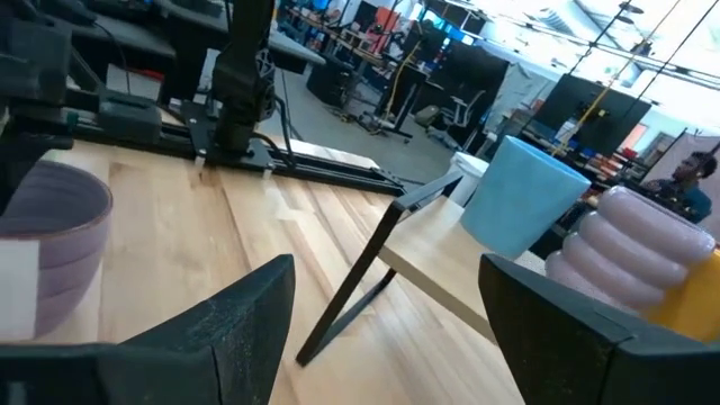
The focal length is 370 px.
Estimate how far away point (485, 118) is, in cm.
481.1
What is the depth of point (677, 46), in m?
3.997
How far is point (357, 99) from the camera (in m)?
5.039
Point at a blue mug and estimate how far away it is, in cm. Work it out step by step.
Position in the image: (531, 186)
Endpoints: (480, 179), (552, 221)
Size in the image = √((552 − 480)² + (221 − 179)²) = 83 px
True size ≈ 7.6 cm
Distance = focal length × true size / size in the image = 370 × 7.6 / 83 = 33.9 cm
